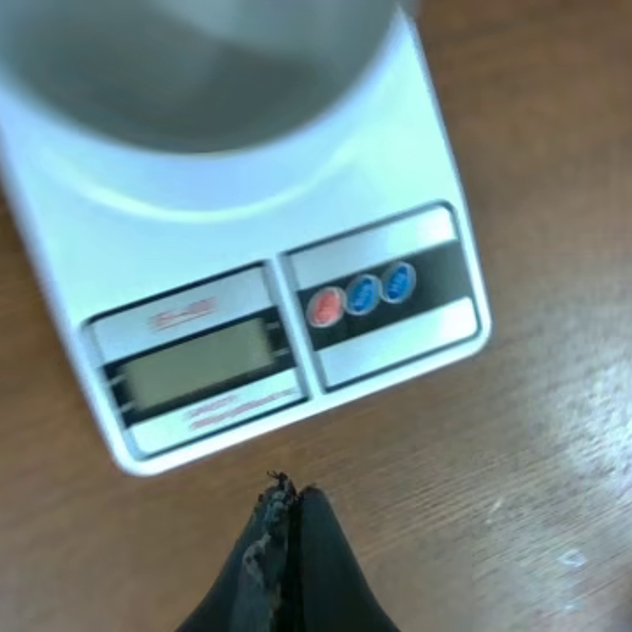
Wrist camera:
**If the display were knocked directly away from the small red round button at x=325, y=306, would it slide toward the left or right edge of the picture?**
left

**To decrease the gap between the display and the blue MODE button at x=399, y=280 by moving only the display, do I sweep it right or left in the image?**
right

